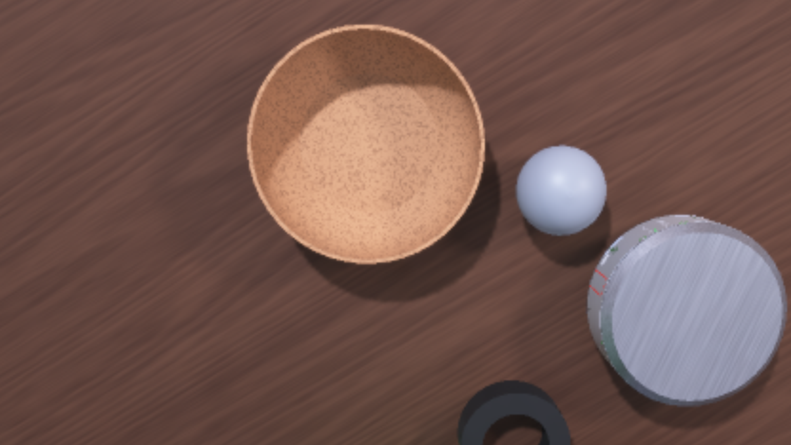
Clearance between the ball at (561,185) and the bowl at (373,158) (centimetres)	1.9
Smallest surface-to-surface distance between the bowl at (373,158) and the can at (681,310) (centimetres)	7.2
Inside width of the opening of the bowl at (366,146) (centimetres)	9.6
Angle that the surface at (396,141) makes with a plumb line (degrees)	90
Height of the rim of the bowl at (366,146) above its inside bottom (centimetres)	3.3
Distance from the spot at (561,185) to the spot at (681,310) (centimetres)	7.9
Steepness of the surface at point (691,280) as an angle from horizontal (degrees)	0
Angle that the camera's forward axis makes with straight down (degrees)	8
